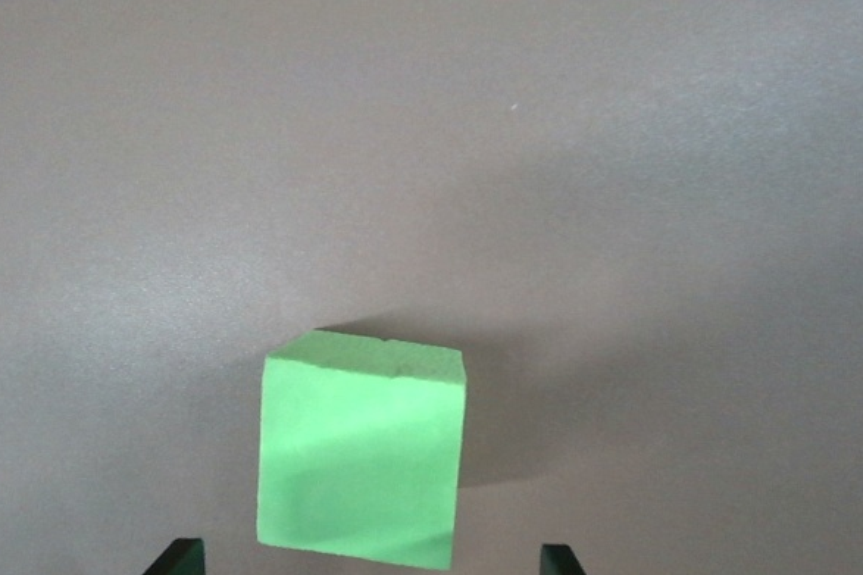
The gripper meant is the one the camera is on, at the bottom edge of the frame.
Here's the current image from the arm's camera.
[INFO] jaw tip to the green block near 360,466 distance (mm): 31
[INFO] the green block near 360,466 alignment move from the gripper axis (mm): 4 to the left; 29 up
